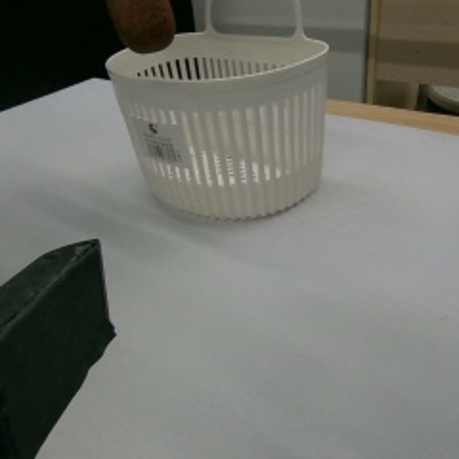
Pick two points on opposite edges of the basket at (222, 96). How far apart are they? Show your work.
Real span ≈ 13.7 cm
Edges: (134, 143), (326, 78)
Span in the image = sqrt((326 - 134)^2 + (143 - 78)^2) = 203 px
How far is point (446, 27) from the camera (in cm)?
125.3
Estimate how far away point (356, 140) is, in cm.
38.6
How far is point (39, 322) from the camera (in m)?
0.066
